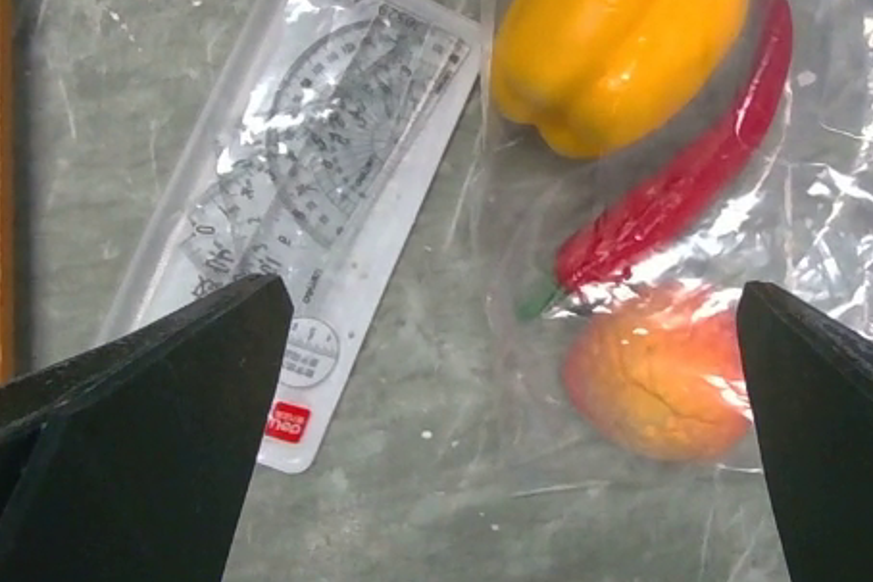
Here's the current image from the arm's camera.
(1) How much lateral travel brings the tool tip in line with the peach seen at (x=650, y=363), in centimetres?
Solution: My estimate is 4.0 cm to the right.
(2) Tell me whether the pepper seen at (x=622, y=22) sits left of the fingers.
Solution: no
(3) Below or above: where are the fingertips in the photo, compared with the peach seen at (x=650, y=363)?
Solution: The fingertips appear above the peach seen at (x=650, y=363) in the photo.
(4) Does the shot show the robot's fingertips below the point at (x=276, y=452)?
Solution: No.
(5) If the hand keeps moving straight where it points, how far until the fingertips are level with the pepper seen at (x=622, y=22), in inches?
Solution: Something like 4.8 in.
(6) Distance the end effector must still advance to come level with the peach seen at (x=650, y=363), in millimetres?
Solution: Approx. 46 mm.
